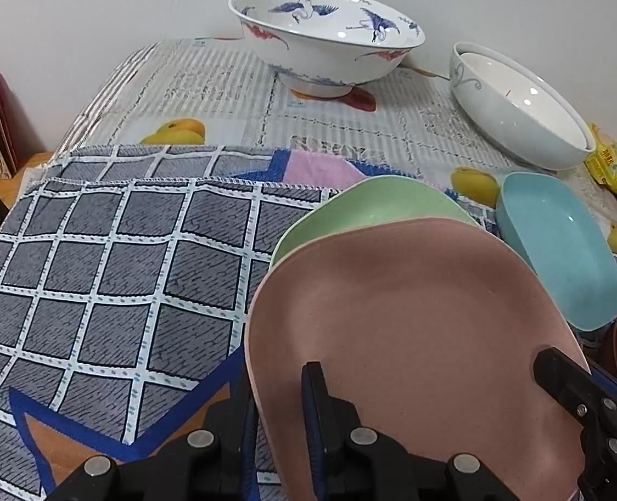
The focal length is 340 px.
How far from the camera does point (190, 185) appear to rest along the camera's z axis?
0.20 meters

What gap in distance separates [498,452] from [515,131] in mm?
276

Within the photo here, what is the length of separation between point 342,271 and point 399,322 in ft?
0.12

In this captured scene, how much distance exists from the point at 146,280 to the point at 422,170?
21.5 cm

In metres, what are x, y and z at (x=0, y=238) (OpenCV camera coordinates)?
(-0.218, -0.017, 0.167)

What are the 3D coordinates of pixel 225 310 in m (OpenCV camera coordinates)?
(-0.042, 0.030, 0.166)

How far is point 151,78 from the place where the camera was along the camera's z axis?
11.40 inches

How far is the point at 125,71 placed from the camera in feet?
0.97

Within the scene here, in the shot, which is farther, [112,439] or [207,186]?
[207,186]

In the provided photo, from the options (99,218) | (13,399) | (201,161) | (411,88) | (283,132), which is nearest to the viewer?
(13,399)

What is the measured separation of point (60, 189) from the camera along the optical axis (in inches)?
7.77

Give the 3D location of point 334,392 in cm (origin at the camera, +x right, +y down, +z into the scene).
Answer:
(1.1, 5.7, 12.8)

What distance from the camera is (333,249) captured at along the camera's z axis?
14.2 centimetres

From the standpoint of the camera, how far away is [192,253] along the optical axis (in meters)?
0.17

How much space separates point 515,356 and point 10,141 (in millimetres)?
717

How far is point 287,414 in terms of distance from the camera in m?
0.11

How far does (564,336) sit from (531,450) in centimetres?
5.5

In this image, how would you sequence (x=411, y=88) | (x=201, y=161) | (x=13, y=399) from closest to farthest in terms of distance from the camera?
(x=13, y=399) → (x=201, y=161) → (x=411, y=88)

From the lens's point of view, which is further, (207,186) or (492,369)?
(207,186)

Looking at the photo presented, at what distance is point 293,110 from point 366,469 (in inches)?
10.94

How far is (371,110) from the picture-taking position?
302mm

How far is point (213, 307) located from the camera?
0.16 meters

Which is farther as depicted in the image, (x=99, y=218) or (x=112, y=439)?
(x=99, y=218)
